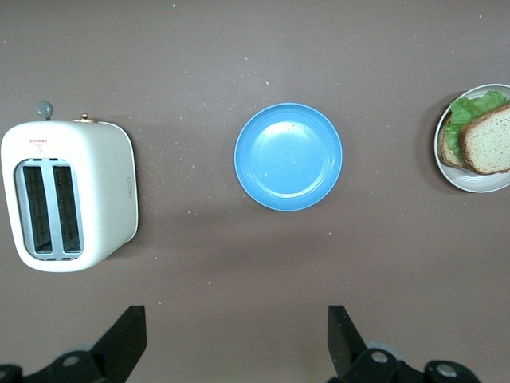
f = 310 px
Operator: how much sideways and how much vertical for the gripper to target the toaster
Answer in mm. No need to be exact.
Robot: 275 mm left and 62 mm up in the gripper's frame.
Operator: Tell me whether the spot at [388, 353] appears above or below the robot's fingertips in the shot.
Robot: In the shot, the spot at [388, 353] is below the robot's fingertips.
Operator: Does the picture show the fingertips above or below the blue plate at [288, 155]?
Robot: The fingertips appear below the blue plate at [288, 155] in the picture.
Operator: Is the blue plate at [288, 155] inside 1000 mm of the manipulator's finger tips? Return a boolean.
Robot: true
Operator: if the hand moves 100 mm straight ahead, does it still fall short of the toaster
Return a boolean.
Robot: true
